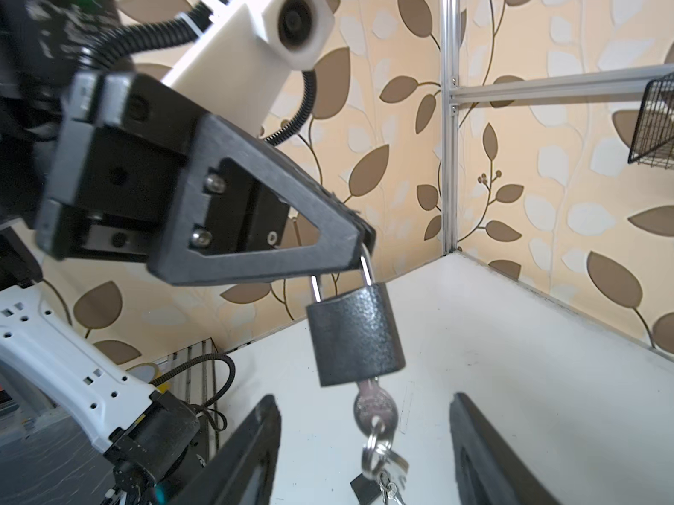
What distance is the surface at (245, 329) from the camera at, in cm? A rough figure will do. About 75 cm.
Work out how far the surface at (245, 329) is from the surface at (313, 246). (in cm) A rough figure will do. About 71 cm.
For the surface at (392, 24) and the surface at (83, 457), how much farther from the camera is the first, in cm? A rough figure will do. About 12 cm.
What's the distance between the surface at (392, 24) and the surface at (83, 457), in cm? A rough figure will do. About 97 cm.
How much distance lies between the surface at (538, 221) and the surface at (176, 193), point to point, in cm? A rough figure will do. About 73 cm.
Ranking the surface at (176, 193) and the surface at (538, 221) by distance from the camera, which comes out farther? The surface at (538, 221).
